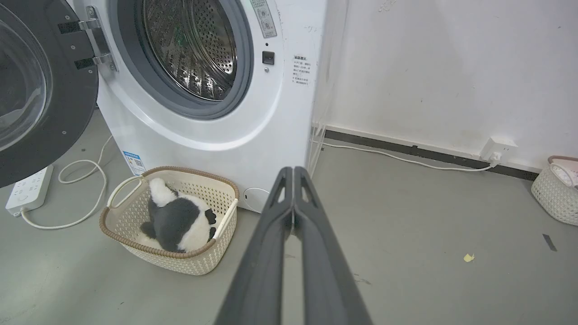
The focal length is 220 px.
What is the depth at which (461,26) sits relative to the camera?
0.671 metres

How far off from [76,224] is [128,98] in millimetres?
430

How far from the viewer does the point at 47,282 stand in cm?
51.7

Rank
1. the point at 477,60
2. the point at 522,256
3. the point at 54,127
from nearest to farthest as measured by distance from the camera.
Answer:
the point at 54,127
the point at 522,256
the point at 477,60

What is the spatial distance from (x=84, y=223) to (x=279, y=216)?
0.852 meters

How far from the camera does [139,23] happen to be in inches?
19.60

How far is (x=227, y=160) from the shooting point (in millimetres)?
569

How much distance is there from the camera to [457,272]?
58.3cm

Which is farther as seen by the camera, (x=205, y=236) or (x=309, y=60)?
(x=205, y=236)

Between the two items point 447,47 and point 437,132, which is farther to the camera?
point 437,132

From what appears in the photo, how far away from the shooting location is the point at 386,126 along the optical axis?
932 mm

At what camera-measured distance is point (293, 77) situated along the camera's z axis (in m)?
0.389

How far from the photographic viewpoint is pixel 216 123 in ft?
1.747

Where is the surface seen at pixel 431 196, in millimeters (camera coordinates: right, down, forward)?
(527, 133, 798)

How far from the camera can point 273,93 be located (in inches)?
17.26

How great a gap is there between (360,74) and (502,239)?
0.722m

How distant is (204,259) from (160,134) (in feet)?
1.140

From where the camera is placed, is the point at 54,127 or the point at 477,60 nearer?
the point at 54,127

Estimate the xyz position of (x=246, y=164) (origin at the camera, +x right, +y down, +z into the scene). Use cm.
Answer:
(-10.2, 1.1, 55.6)

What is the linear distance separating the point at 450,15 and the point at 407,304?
2.762ft

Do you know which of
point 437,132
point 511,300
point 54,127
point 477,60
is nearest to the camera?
point 54,127

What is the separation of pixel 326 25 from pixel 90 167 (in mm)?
999

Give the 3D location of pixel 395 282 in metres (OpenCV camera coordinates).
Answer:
(0.281, 0.319, 0.564)
